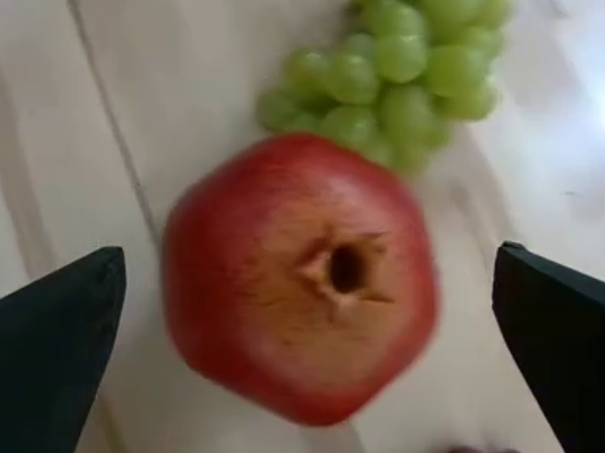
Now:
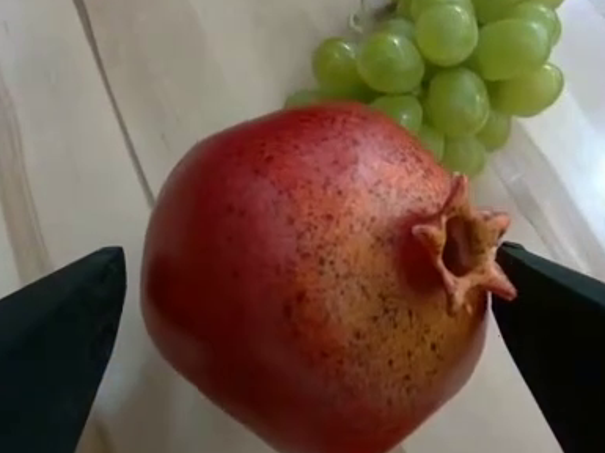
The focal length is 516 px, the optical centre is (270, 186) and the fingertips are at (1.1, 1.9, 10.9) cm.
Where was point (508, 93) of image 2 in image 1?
[450, 105]
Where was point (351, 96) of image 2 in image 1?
[316, 102]
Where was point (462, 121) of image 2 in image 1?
[409, 131]
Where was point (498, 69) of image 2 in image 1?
[443, 87]
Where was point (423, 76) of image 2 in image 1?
[378, 89]
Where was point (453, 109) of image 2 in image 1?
[402, 120]
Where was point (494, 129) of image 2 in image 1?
[436, 134]
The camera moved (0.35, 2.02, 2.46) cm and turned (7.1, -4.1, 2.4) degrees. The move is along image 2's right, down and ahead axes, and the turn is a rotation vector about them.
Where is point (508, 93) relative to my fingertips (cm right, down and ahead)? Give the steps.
In image 1: (450, 105)
Lens distortion: small
Corrected for the turn = (450, 105) rotated by (-7.1, 4.1, -2.4) degrees = (488, 160)
Shift in y = 160 − 93 = 67 px
Pixels from centre = 160 − 186 = -26 px
Depth = (focal length × move down − pixels from centre × move ahead) ÷ shift = (516 × 2.02 − (-26) × 2.46) ÷ 67 = (1042.32 − (-63.96)) ÷ 67 = 1106.28 ÷ 67 = 16.5 cm
Right of the camera = (x − centre x) × depth ÷ focal length = (508 − 270) × 16.5 ÷ 516 = 7.6 cm
Down from the camera = (y − centre y) × depth ÷ focal length = (93 − 186) × 16.5 ÷ 516 = -3.0 cm
Offset = (right, down, depth) − fingertips = (7.6, -3.0, 16.5) − (1.1, 1.9, 10.9) = (6.5, -4.9, 5.6) cm
Between the fingers? no
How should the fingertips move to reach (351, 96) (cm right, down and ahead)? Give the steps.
In image 1: (316, 102)
Lens distortion: small
Corrected for the turn = (316, 102) rotated by (-7.1, 4.1, -2.4) degrees = (351, 164)
Shift in y = 164 − 96 = 68 px
Pixels from centre = 164 − 186 = -22 px
Depth = (focal length × move down − pixels from centre × move ahead) ÷ shift = (516 × 2.02 − (-22) × 2.46) ÷ 68 = (1042.32 − (-54.12)) ÷ 68 = 1096.44 ÷ 68 = 16.1 cm
Right of the camera = (x − centre x) × depth ÷ focal length = (351 − 270) × 16.1 ÷ 516 = 2.5 cm
Down from the camera = (y − centre y) × depth ÷ focal length = (96 − 186) × 16.1 ÷ 516 = -2.8 cm
Offset = (right, down, depth) − fingertips = (2.5, -2.8, 16.1) − (1.1, 1.9, 10.9) = (1.4, -4.7, 5.2) cm
Between the fingers? no
